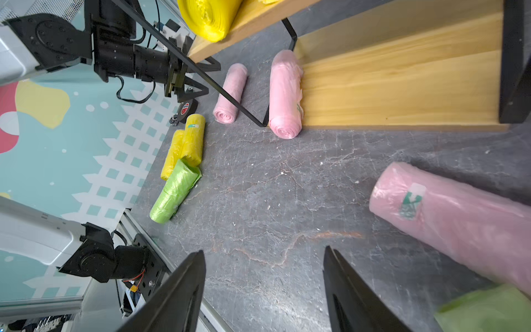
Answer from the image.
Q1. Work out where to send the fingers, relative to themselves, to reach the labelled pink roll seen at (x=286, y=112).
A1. Right by 1.3 inches, up by 1.1 inches and forward by 8.0 inches.

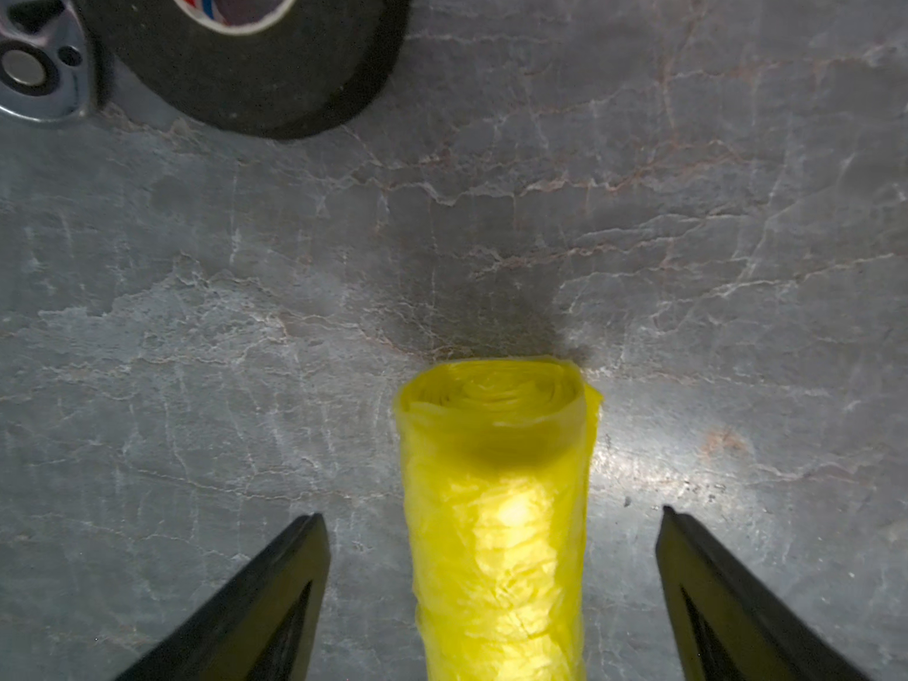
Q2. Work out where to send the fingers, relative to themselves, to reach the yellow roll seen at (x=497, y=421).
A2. Right by 0.1 inches, up by 0.5 inches and forward by 1.0 inches.

